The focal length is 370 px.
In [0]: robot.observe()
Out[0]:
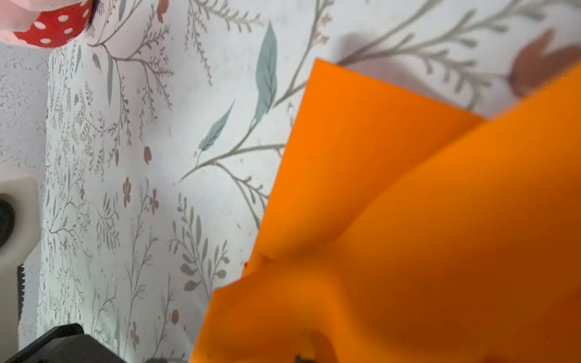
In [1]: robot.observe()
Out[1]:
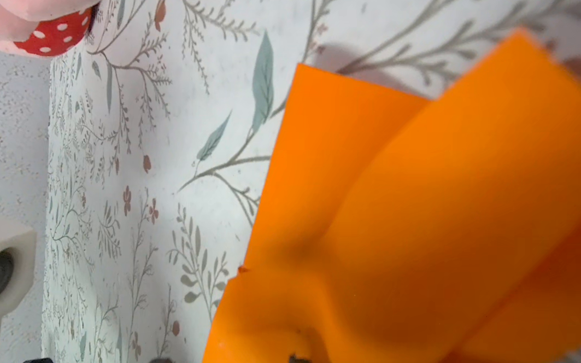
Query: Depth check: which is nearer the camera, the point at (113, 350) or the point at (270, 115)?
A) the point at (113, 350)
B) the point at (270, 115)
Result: B
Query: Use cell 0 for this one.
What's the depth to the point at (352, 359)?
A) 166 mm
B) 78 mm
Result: B
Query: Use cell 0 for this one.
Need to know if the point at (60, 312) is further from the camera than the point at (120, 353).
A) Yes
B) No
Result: A
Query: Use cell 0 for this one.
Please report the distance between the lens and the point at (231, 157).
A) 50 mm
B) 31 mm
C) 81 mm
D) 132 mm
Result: D
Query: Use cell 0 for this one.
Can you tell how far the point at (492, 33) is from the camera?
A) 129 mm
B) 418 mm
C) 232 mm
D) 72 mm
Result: D
